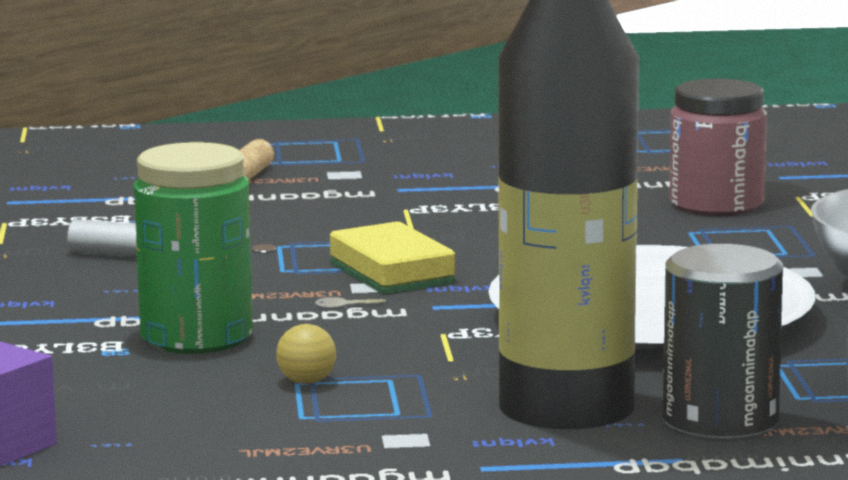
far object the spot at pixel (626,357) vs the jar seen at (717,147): jar seen at (717,147)
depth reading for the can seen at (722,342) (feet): 5.6
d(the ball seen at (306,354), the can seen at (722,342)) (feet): 0.9
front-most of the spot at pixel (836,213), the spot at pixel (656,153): spot at pixel (836,213)
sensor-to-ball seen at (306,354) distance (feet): 5.9
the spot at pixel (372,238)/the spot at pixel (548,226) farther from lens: spot at pixel (372,238)
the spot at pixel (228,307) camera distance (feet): 6.2
